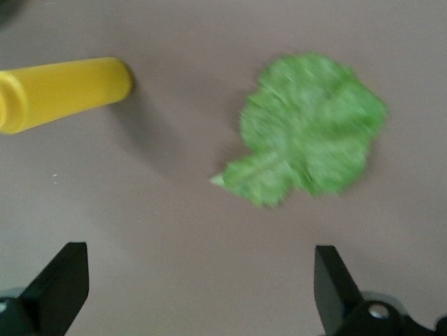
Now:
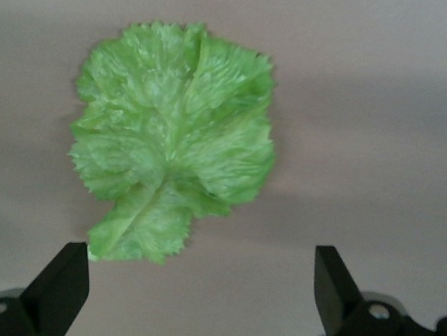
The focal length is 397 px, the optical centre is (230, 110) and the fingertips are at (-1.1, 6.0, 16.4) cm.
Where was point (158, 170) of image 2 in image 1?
[284, 145]
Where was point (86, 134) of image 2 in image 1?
[252, 105]
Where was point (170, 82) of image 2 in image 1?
[315, 95]
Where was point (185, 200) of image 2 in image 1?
[292, 173]
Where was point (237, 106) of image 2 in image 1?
[351, 127]
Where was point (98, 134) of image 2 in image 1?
[259, 108]
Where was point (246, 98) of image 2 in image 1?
[359, 125]
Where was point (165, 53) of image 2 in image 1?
[320, 77]
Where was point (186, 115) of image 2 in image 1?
[316, 120]
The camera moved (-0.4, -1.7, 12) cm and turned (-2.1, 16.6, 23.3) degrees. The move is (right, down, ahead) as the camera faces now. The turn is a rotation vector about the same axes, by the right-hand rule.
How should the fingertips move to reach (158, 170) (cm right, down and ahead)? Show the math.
Same point in image 1: (284, 145)
Lens distortion: small
Without the rotation = (284, 145) rotated by (2.1, -16.6, -23.3) degrees = (178, 130)
Shift in y = 130 - 170 = -40 px
Pixels from centre = 130 - 110 = 20 px
Depth = (focal length * move down - pixels from centre * move ahead) / shift = (397 * (-1.7) - 20 * 12) / (-40) = (-674.9 - 240) / (-40) = -914.9 / (-40) = 22.9 cm
Right of the camera = (x - centre x) * depth / focal length = (158 - 230) * 22.9 / 397 = -4.2 cm
Down from the camera = (y - centre y) * depth / focal length = (170 - 110) * 22.9 / 397 = 3.5 cm
Offset = (right, down, depth) - fingertips = (-4.2, 3.5, 22.9) - (-1.1, 6.0, 16.4) = (-3.1, -2.5, 6.5) cm
If I closed now, would that point be between the fingertips? no
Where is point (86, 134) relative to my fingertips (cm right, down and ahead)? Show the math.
Same point in image 1: (252, 105)
Lens distortion: small
Without the rotation = (252, 105) rotated by (2.1, -16.6, -23.3) degrees = (131, 106)
Shift in x = 131 - 86 = 45 px
Pixels from centre = 131 - 230 = -99 px
Depth = (focal length * move right - pixels from centre * move ahead) / shift = (397 * (-0.4) - (-99) * 12) / 45 = (-158.8 - (-1188)) / 45 = 1029.2 / 45 = 22.9 cm
Right of the camera = (x - centre x) * depth / focal length = (86 - 230) * 22.9 / 397 = -8.3 cm
Down from the camera = (y - centre y) * depth / focal length = (134 - 110) * 22.9 / 397 = 1.4 cm
Offset = (right, down, depth) - fingertips = (-8.3, 1.4, 22.9) - (-1.1, 6.0, 16.4) = (-7.2, -4.6, 6.5) cm
If I closed now, would that point be between the fingertips? no
